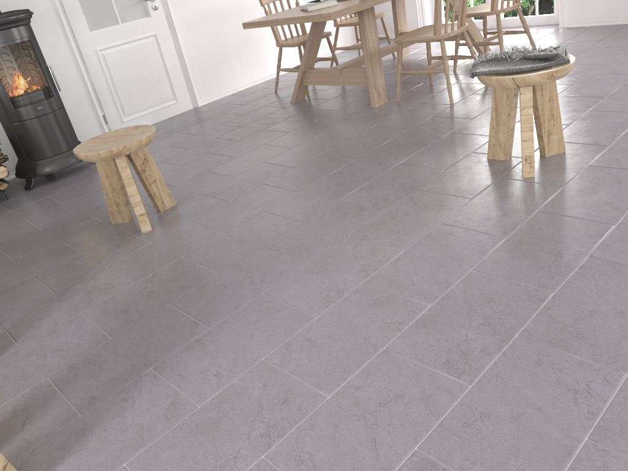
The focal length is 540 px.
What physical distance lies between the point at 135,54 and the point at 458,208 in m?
3.74

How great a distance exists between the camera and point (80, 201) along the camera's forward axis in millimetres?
3578

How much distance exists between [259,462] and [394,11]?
15.8ft

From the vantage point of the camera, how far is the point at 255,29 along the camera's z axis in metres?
5.79

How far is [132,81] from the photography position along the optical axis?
499 cm

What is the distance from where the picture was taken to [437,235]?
2238 millimetres

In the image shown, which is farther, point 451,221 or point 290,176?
point 290,176

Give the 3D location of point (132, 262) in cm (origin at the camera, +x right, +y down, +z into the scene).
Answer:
(-87, 13, 260)

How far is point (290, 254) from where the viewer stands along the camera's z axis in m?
2.35

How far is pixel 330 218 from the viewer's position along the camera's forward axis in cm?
259

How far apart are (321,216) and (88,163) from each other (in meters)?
2.62

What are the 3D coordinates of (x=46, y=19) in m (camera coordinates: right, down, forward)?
(-2.17, -1.75, 4.40)

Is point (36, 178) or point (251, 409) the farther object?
point (36, 178)

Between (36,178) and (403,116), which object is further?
(36,178)

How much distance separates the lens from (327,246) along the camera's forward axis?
2.35 metres

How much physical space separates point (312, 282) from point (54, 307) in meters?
1.15

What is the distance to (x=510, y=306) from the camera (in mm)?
1744

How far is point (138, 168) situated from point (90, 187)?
41.6 inches

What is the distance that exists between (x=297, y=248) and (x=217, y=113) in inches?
120

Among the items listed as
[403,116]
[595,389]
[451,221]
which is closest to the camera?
[595,389]

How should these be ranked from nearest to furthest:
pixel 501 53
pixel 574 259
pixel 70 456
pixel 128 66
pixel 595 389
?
pixel 595 389 < pixel 70 456 < pixel 574 259 < pixel 501 53 < pixel 128 66

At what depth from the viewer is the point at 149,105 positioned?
5.16 meters

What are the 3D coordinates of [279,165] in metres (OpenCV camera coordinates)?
(-0.22, -0.44, 3.42)
